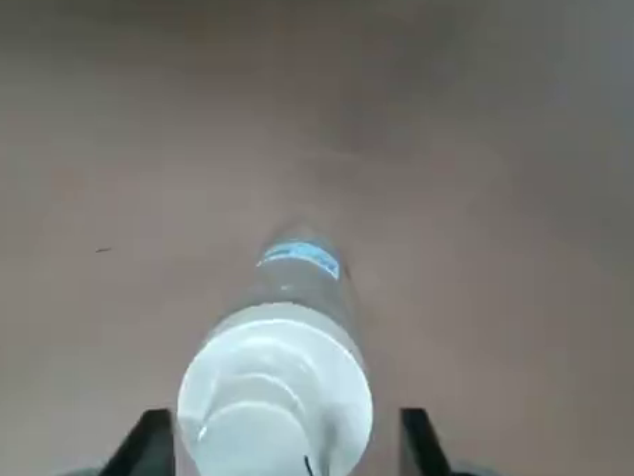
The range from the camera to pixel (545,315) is 38.6 centimeters.
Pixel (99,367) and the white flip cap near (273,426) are 30.9 centimeters apart.
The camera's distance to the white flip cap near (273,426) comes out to 12.8 centimeters.
